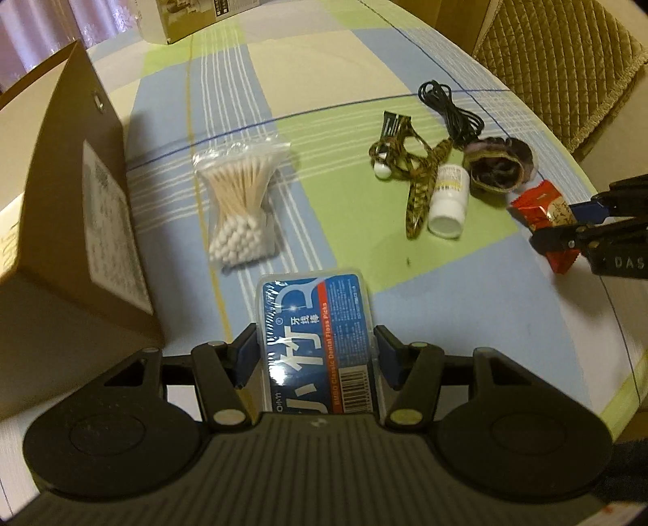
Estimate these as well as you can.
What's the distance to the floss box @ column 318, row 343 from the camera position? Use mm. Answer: approx. 135 mm
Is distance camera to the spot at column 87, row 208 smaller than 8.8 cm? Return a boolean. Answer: false
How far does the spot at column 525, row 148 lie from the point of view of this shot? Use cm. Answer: approx. 19.1 cm
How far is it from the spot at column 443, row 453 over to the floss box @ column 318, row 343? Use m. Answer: approx. 0.092 m
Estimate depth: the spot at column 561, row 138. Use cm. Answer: approx. 52.7 cm
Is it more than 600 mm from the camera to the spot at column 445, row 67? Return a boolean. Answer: false
